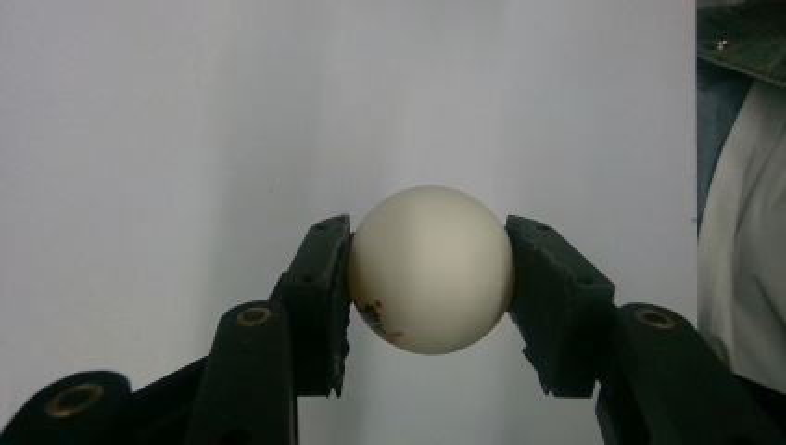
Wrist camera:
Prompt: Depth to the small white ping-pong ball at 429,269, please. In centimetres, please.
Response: Roughly 7.4 cm from the viewpoint.

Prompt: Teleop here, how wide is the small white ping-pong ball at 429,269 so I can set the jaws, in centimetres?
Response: Best guess: 3.4 cm.

